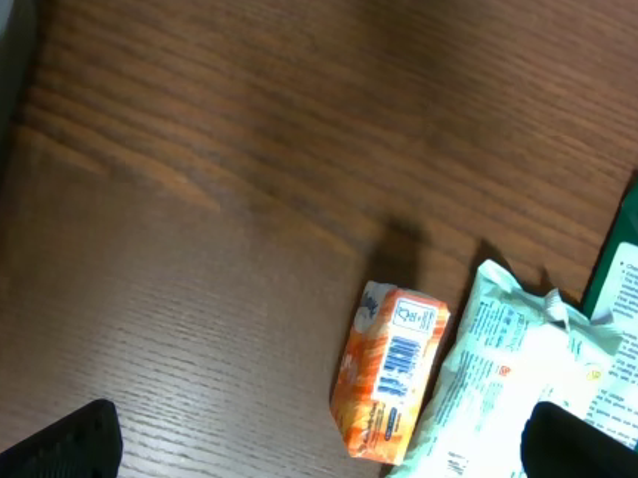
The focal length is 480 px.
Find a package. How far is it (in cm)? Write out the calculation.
Location: (400, 317)
Edges: (357, 456), (409, 291)
Span in pixels = sqrt((409 - 357)**2 + (456 - 291)**2) = 173 px
Real span ~ 7.4 cm
Depth = focal length * real span / span in pixels = 480 * 7.4 / 173 = 20.5 cm
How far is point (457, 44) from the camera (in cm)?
25.8
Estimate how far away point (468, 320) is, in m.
0.244
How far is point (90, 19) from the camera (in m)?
0.239
